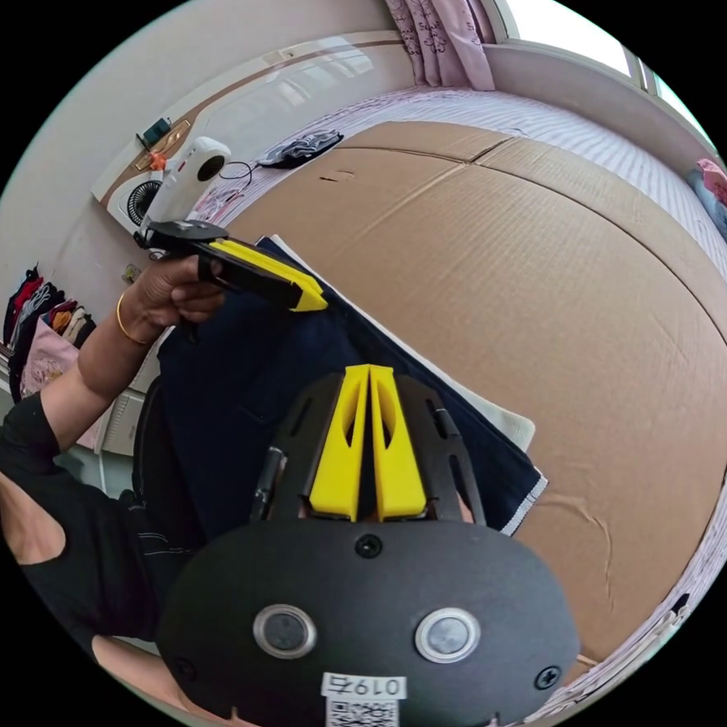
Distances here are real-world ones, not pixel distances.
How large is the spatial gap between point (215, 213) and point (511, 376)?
146.2 centimetres

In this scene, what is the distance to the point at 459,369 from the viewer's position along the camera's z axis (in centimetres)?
25.4

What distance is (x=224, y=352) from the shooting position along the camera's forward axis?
382 millimetres

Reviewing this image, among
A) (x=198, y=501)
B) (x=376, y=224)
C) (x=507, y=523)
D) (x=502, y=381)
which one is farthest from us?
(x=376, y=224)

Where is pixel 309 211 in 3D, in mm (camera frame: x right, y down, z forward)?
(-141, -395, 515)

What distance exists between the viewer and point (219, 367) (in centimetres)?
37.3

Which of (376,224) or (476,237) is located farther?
(376,224)

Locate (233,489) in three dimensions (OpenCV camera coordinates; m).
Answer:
(-0.195, 0.186, 0.280)

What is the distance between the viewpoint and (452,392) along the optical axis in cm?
22.0

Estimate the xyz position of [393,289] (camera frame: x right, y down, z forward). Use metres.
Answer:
(0.045, -0.110, 0.329)

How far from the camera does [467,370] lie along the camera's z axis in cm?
25.1

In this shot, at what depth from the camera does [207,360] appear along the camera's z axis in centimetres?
39.6

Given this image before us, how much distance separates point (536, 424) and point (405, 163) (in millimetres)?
686

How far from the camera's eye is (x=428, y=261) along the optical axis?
0.330 m

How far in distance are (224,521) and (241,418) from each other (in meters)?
0.172

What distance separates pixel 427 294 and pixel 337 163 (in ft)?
2.314

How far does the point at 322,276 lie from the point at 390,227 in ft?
0.529

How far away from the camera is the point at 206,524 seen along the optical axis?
0.909 ft

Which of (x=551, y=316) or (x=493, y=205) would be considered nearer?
(x=551, y=316)

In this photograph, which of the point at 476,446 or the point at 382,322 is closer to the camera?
the point at 476,446

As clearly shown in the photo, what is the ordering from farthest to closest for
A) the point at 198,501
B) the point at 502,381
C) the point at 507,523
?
the point at 198,501
the point at 502,381
the point at 507,523

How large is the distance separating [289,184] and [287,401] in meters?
0.835

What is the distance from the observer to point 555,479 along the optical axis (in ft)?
0.565
